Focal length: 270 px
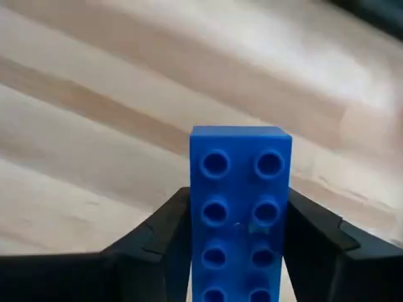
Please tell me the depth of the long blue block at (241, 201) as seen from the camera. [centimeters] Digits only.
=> 8.4
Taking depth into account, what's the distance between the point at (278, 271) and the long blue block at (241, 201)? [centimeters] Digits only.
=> 2.8
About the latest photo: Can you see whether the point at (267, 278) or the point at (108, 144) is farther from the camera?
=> point at (108, 144)
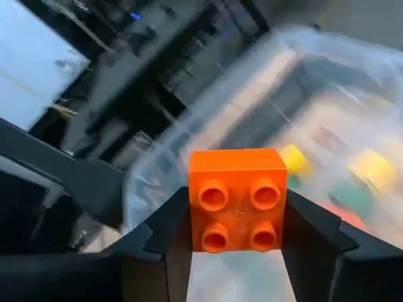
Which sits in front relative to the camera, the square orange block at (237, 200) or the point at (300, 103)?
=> square orange block at (237, 200)
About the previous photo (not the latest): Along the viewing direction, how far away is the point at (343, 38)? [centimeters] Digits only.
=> 19.4
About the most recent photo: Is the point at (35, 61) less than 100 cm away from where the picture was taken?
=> No.
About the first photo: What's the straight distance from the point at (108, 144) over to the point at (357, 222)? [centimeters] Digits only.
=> 18.9
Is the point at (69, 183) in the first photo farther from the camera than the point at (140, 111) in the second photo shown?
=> No.
